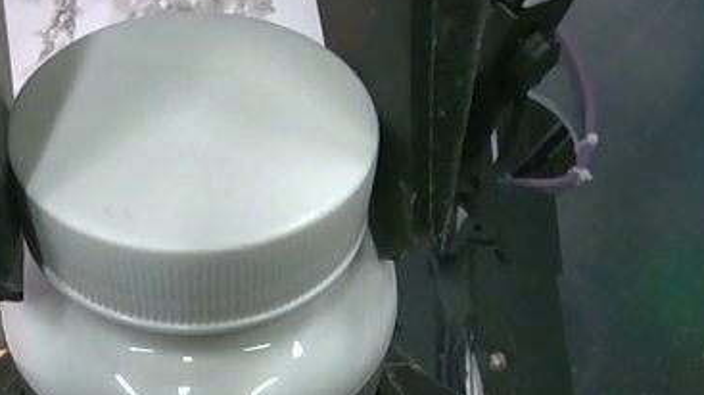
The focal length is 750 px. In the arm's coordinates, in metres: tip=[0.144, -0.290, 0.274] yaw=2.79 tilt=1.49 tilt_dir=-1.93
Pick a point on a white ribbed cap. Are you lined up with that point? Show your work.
White ribbed cap: at (194, 148)
Going straight down, the gripper lands at: (212, 337)
Gap right in the picture ≈ -0.008 m
Gap up in the picture ≈ -0.020 m, after correcting for the viewing angle (in raw pixels, the point is above the landing spot)
Picture right, in the arm's axes = (cos(yaw), sin(yaw)) = (cos(2.79), sin(2.79)) = (-0.939, 0.344)
Picture up, in the arm's axes = (-sin(yaw), cos(yaw)) = (-0.344, -0.939)
Move = gap right · picture right + gap up · picture up = -0.008 · (-0.939, 0.344) + (-0.020) · (-0.344, -0.939) = (0.014, 0.016) m
Goal = tip + move = (0.144, -0.290) + (0.014, 0.016) = (0.158, -0.274) m
Length of the move = √(0.014² + 0.016²) = 0.021 m
Lined up (within 0.02 m)? 0.021 ≥ 0.02, so no
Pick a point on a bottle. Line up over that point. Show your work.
Bottle: at (198, 334)
Going straight down, the gripper lands at: (212, 337)
Gap right in the picture ≈ -0.006 m
Gap up in the picture ≈ -0.035 m
Picture right, in the arm's axes = (cos(yaw), sin(yaw)) = (cos(2.79), sin(2.79)) = (-0.939, 0.344)
Picture up, in the arm's axes = (-sin(yaw), cos(yaw)) = (-0.344, -0.939)
Move = gap right · picture right + gap up · picture up = -0.006 · (-0.939, 0.344) + (-0.035) · (-0.344, -0.939) = (0.018, 0.031) m
Goal = tip + move = (0.144, -0.290) + (0.018, 0.031) = (0.162, -0.259) m
Length of the move = √(0.018² + 0.031²) = 0.036 m
Lined up before the move (within 0.02 m)? 0.036 ≥ 0.02, so no
